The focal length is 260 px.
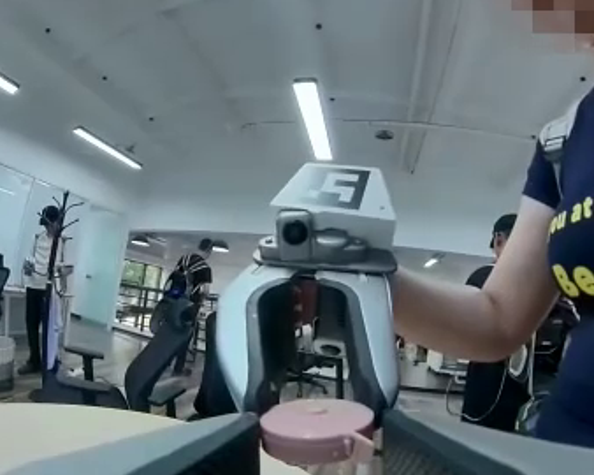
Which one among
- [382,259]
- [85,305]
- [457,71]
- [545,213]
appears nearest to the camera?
[382,259]

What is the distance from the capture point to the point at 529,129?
2615 mm

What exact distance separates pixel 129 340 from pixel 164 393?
159.83 inches

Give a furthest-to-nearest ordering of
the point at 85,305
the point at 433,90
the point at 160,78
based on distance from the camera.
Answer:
the point at 85,305 > the point at 160,78 > the point at 433,90

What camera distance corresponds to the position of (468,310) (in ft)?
0.832

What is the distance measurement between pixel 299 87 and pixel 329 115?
5.348 ft

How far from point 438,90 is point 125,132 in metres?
4.724

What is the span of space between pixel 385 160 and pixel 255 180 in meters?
2.205

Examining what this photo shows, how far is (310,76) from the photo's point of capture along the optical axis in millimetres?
3009

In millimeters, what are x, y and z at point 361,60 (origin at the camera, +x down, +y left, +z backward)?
(-1930, -646, -2627)

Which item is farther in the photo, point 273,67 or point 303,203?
point 273,67

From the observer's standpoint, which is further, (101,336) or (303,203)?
(101,336)

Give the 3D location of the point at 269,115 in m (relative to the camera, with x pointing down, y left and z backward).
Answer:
(-1.800, 0.411, -3.840)

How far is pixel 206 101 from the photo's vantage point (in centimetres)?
369.0

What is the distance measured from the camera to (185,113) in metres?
3.978

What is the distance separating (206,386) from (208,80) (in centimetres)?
358.1

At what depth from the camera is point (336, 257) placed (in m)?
0.187

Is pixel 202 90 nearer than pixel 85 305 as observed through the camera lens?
Yes

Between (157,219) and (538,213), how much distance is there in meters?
5.524

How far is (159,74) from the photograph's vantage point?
3191mm

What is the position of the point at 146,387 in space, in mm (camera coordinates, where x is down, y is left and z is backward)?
(766, 822, -1180)

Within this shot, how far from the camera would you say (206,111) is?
12.850 feet

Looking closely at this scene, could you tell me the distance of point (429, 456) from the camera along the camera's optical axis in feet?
0.214
